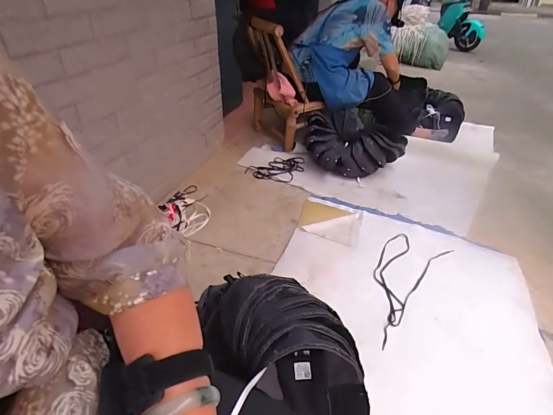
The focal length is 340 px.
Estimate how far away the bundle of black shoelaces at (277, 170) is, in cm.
154.9
